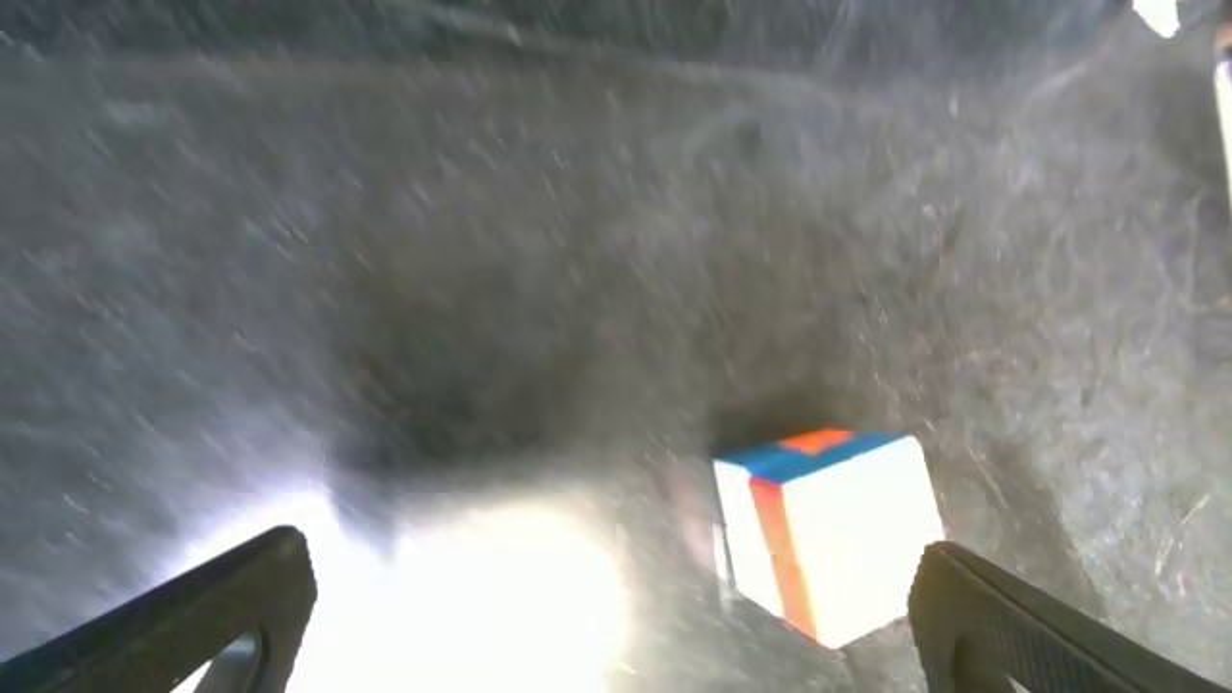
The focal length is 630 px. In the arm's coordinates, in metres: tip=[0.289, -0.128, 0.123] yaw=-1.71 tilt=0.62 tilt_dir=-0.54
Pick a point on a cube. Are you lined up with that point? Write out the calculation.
Cube: at (832, 518)
Spot straight below the gripper: (519, 464)
Error right in the picture ≈ 0.088 m
Error up in the picture ≈ -0.011 m
Picture right, in the arm's axes = (cos(yaw), sin(yaw)) = (cos(-1.71), sin(-1.71)) = (-0.139, -0.990)
Picture up, in the arm's axes = (-sin(yaw), cos(yaw)) = (0.990, -0.139)
Move = error right × picture right + error up × picture up = 0.088 × (-0.139, -0.990) + (-0.011) × (0.990, -0.139) = (-0.023, -0.086) m
Goal = tip + move = (0.289, -0.128) + (-0.023, -0.086) = (0.266, -0.214) m
Distance to move = √((-0.023)² + (-0.086)²) = 0.089 m
Lined up (within 0.02 m)? 0.089 ≥ 0.02, so no
